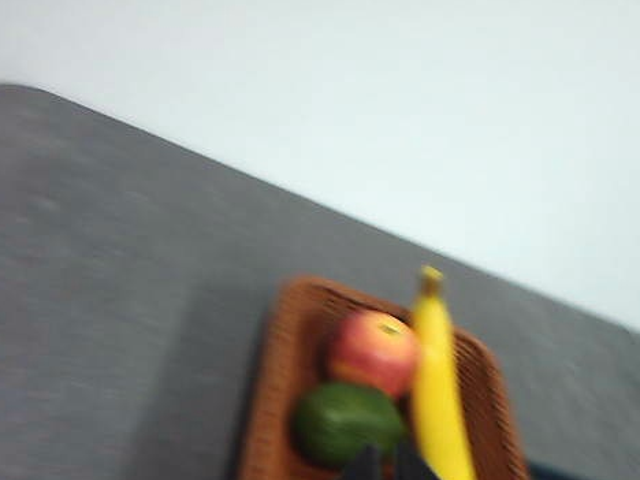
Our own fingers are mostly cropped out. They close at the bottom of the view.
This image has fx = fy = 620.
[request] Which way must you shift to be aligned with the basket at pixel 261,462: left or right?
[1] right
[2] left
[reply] [2] left
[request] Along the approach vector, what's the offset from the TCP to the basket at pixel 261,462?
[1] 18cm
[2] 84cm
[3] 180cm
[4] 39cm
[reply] [1] 18cm
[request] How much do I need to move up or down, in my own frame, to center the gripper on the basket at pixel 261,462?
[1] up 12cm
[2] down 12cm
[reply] [2] down 12cm
